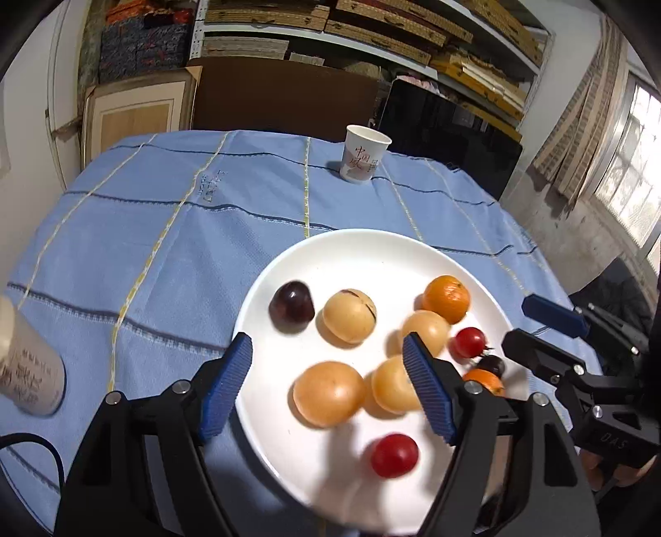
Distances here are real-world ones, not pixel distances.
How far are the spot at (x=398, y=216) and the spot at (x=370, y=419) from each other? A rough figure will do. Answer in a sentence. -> I'd say 29 cm.
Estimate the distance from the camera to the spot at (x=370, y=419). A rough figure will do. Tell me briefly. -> Maybe 15 cm.
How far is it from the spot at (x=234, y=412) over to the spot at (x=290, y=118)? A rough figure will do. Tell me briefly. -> Best guess: 118 cm.
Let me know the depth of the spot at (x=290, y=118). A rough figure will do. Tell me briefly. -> Somewhere near 101 cm.
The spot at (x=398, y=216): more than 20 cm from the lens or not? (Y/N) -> Y
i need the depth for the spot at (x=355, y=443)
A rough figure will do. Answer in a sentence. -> The camera is 14 cm from the spot at (x=355, y=443).
